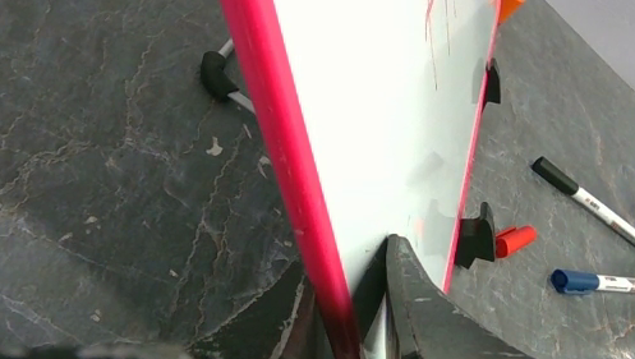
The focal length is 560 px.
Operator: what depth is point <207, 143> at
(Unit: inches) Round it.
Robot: Looks like 10 inches.
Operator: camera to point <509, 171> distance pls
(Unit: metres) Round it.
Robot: About 0.38 metres from the camera.
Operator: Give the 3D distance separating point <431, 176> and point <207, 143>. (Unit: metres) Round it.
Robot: About 0.10 metres.
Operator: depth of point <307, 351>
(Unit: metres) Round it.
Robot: It's roughly 0.09 metres from the lens.
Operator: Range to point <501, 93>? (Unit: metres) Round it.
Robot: I'd say 0.43 metres.
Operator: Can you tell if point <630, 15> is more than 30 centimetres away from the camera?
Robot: Yes
